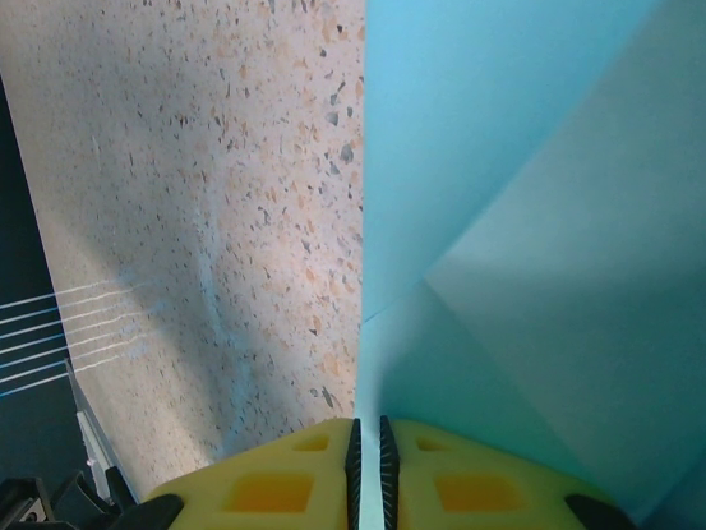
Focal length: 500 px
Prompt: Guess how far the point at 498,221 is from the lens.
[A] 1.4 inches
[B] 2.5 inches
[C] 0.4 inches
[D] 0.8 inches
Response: [B] 2.5 inches

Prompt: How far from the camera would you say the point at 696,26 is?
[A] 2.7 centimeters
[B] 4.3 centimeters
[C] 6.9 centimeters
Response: [B] 4.3 centimeters

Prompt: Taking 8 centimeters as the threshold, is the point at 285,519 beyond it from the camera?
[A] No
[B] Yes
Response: [A] No

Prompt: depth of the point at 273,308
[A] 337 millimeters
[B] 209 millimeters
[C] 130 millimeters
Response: [C] 130 millimeters

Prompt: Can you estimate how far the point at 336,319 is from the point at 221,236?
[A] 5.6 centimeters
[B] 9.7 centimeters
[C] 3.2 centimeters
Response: [A] 5.6 centimeters

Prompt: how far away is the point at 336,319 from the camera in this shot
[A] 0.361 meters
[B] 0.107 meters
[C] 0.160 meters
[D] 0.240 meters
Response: [B] 0.107 meters

